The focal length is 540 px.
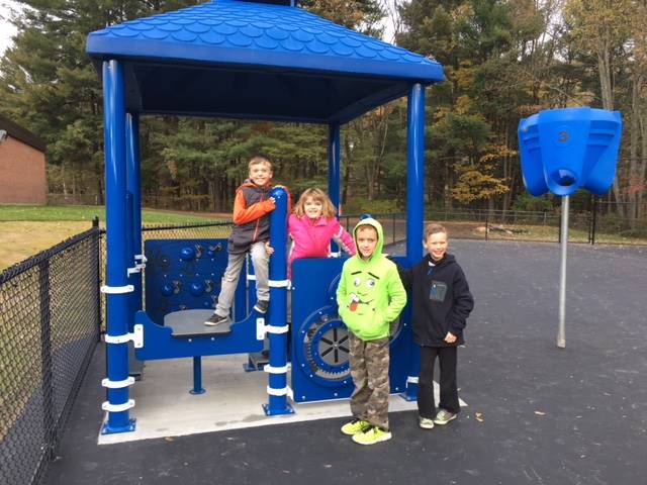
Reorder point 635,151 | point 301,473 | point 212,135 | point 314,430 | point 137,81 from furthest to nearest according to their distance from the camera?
point 212,135, point 635,151, point 137,81, point 314,430, point 301,473

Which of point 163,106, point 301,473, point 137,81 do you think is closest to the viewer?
point 301,473

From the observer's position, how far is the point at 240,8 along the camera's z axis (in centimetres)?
447

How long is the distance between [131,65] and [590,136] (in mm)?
4357

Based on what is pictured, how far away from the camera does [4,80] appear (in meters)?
40.8

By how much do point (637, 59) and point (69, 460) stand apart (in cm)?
2670

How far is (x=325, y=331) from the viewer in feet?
13.3

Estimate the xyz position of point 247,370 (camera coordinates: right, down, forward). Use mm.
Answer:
(-710, 1190, 5020)

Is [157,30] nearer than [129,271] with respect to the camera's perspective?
Yes

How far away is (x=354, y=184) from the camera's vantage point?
4162 centimetres

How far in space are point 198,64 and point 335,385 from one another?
2.53 metres

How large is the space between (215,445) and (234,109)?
3821 millimetres

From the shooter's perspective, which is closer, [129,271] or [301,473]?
[301,473]

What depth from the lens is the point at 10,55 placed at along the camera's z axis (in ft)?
112

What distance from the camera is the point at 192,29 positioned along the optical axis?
12.0 feet

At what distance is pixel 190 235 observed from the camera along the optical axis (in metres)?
16.2

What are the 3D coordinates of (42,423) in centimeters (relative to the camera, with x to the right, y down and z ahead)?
(-184, 119, 353)

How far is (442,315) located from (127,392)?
224 centimetres

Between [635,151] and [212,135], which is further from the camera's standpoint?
[212,135]

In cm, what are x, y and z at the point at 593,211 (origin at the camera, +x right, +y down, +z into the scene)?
(905, -103, 1805)

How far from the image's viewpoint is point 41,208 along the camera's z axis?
2605 cm

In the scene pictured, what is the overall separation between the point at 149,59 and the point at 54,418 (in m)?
2.39

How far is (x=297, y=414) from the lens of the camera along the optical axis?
400 centimetres
